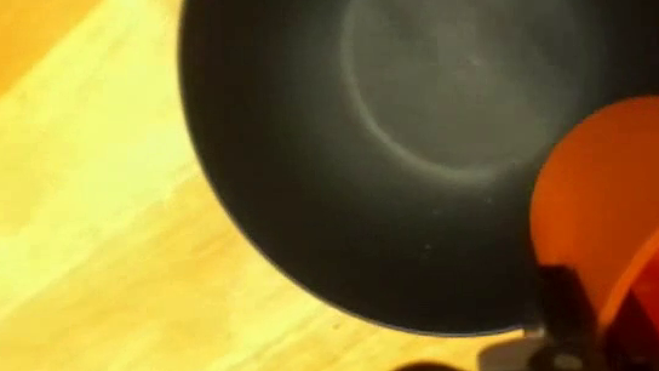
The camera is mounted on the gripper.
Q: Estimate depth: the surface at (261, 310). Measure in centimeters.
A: 43.1 cm
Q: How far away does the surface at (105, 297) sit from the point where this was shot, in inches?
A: 18.0 in
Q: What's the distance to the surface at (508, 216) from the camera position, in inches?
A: 13.9 in
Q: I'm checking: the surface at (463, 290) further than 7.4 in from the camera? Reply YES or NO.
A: YES
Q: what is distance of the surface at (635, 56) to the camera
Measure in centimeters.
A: 30.1 cm
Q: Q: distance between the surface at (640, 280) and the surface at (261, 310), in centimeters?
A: 22.6 cm
